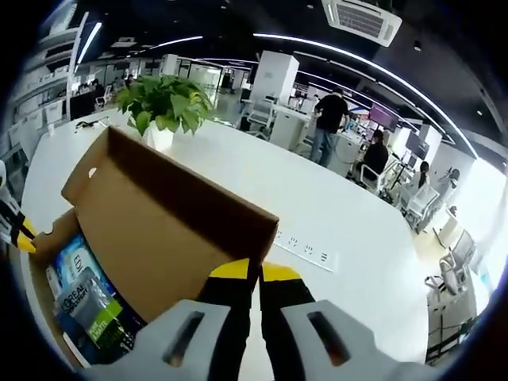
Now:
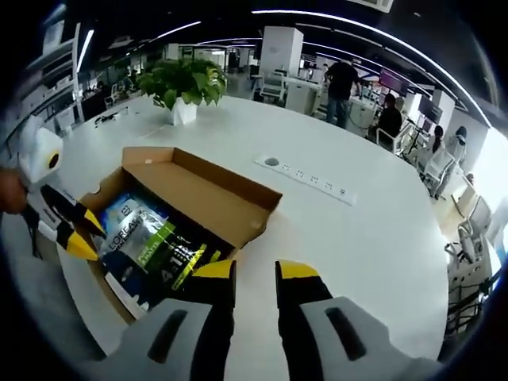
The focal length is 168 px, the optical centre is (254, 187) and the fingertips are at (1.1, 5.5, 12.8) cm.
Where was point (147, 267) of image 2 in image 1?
[98, 343]
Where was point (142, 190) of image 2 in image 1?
[87, 245]
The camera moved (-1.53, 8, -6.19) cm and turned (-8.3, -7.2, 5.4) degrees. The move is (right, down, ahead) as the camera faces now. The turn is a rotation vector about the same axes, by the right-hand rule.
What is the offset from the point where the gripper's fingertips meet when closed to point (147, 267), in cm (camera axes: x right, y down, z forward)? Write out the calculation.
In image 1: (98, 343)
Lens distortion: too large to triangulate
Depth ~ 15.7 cm
Right of the camera ~ -13.1 cm
Down from the camera ~ 9.9 cm
Offset = (right, down, depth) - fingertips = (-13.1, 9.9, 15.7) - (1.1, 5.5, 12.8) = (-14.2, 4.4, 2.9) cm
Between the fingers? no
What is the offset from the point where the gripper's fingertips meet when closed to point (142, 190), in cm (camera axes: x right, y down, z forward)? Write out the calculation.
In image 1: (87, 245)
Lens distortion: too large to triangulate
Depth ~ 26.4 cm
Right of the camera ~ -21.0 cm
Down from the camera ~ 0.6 cm
Offset = (right, down, depth) - fingertips = (-21.0, 0.6, 26.4) - (1.1, 5.5, 12.8) = (-22.1, -4.9, 13.6) cm
Between the fingers? no
